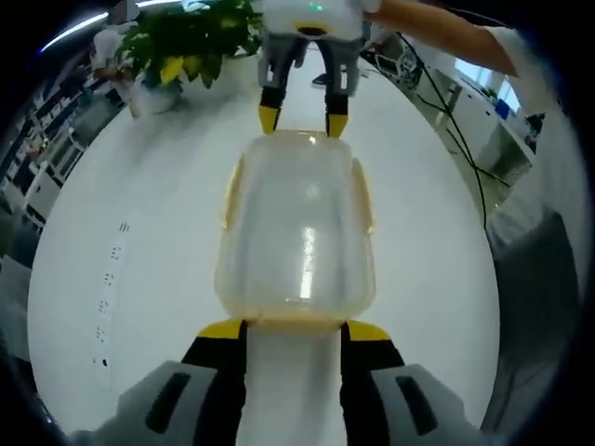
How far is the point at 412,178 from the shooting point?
260 mm

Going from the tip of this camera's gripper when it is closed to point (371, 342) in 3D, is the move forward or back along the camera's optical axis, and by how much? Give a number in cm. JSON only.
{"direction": "back", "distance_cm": 4.6}

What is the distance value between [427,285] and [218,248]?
0.244 m

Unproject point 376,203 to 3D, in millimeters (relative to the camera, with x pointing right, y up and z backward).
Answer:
(104, 35, -236)

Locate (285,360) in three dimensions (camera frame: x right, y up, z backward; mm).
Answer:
(-8, -121, -152)

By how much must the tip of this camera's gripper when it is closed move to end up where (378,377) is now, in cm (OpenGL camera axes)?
(3.3, -0.3, 7.4)

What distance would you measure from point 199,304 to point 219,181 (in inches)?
6.40

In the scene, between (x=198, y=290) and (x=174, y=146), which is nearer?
(x=198, y=290)

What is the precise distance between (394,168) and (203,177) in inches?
11.44

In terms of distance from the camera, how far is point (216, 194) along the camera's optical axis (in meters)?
0.241

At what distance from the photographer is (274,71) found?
0.147 meters

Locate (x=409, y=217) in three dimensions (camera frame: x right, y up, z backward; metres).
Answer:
(0.151, 0.016, -0.226)

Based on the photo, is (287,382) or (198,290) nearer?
(287,382)

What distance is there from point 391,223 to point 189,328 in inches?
10.26

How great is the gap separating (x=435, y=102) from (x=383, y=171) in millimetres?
3556

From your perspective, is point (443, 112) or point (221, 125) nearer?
point (221, 125)

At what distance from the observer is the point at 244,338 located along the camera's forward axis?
91 mm

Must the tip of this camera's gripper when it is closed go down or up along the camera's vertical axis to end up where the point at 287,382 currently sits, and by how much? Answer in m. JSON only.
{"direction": "down", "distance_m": 0.091}

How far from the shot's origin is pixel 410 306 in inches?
6.85

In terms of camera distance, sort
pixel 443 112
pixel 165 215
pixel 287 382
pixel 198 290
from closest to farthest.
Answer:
pixel 287 382 → pixel 198 290 → pixel 165 215 → pixel 443 112

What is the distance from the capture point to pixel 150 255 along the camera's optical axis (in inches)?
7.79

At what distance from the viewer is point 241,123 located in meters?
0.324

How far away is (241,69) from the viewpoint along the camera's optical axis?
0.308m

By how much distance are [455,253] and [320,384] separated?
0.234 meters

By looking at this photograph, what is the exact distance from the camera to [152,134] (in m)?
0.337

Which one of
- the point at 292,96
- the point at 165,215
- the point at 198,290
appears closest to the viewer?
the point at 198,290

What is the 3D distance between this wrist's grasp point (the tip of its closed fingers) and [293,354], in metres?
0.072
